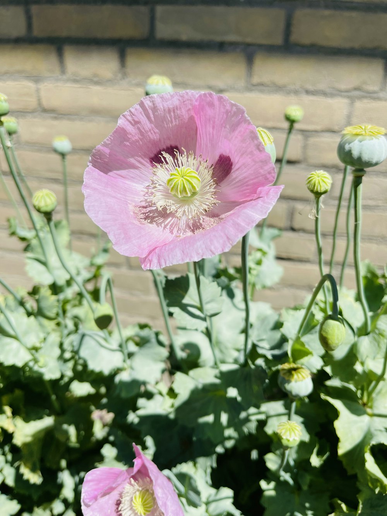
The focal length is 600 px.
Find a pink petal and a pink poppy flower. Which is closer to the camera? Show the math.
Pink petal: pixel (214, 234), depth ≈ 31.8 cm
Pink poppy flower: pixel (180, 179), depth ≈ 38.0 cm
Compare the depths: 31.8 < 38.0
Closer: pink petal
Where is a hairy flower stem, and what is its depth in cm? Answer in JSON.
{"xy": [357, 242], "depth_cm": 35.9}
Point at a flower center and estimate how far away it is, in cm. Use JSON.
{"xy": [184, 182], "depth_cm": 38.1}
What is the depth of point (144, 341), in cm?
48.3
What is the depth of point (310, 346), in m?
0.415
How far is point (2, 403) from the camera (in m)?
0.486
